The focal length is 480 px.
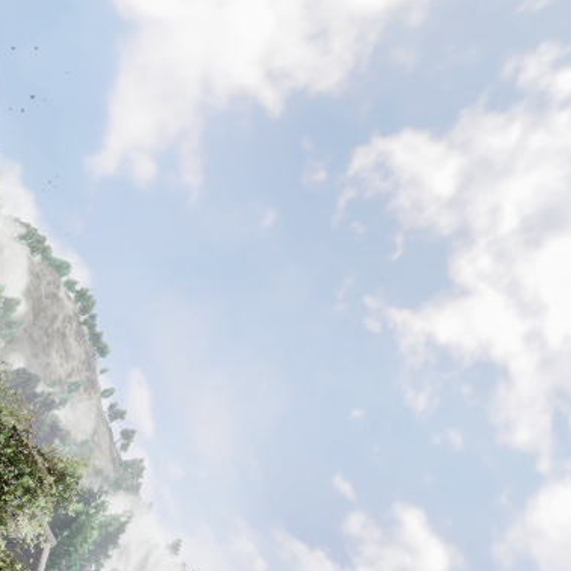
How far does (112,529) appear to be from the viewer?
60.6 metres

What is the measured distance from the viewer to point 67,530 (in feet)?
110

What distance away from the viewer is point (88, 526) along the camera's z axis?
33394 mm

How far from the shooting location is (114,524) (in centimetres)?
6074
